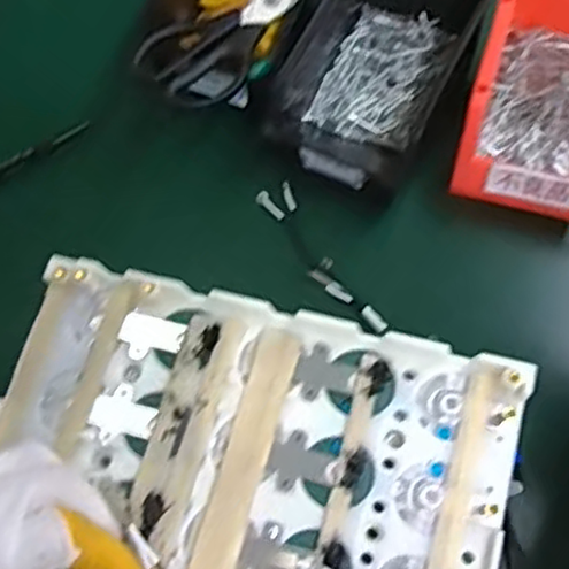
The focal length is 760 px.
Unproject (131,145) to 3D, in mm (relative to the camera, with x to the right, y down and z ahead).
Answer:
(-121, -109, 615)

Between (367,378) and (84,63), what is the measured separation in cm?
46.8

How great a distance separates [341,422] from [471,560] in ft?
0.270

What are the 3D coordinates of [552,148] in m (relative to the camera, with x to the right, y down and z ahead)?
(0.190, -0.095, 0.538)

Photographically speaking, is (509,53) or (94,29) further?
(94,29)

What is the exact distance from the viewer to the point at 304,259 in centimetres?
53.8

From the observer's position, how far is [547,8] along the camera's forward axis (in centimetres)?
55.6

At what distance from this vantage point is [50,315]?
37.4 cm

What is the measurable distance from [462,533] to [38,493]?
0.176 m

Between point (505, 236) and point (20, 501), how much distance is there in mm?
389

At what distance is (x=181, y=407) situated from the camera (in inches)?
13.73

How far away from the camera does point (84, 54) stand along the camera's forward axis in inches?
27.14

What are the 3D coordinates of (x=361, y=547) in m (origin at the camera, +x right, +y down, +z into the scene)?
(0.034, 0.115, 0.325)

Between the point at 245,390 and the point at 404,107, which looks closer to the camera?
the point at 245,390

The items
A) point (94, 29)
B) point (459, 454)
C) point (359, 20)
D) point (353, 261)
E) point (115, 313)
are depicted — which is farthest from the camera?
point (94, 29)

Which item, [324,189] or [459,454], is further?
[324,189]

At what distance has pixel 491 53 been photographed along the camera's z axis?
0.514m

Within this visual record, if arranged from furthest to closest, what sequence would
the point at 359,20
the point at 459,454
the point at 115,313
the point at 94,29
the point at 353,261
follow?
the point at 94,29, the point at 359,20, the point at 353,261, the point at 115,313, the point at 459,454

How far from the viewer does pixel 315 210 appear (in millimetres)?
555

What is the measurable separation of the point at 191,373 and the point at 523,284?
281mm

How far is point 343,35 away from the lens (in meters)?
0.604

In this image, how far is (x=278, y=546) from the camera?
1.065 ft

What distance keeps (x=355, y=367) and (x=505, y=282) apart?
0.225 m
